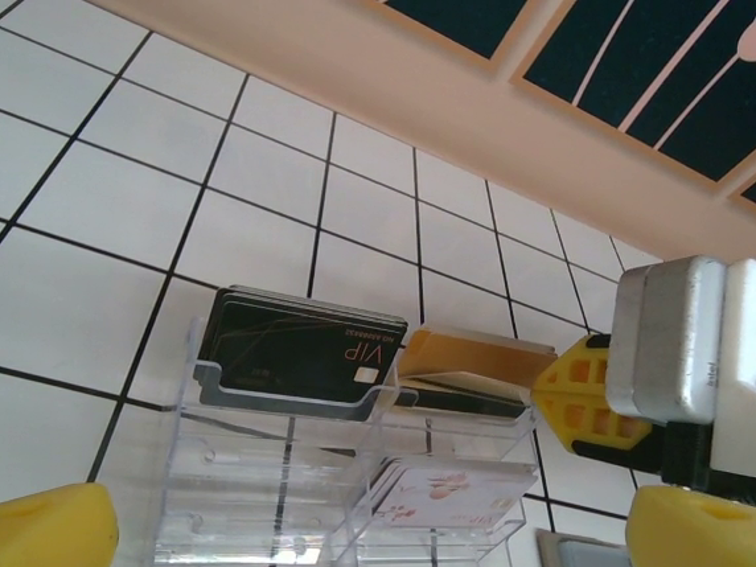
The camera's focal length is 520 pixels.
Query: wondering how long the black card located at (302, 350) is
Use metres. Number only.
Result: 0.090
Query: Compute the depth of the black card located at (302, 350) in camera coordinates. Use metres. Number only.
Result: 0.238
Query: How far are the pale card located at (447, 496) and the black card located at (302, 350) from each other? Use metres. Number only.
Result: 0.116
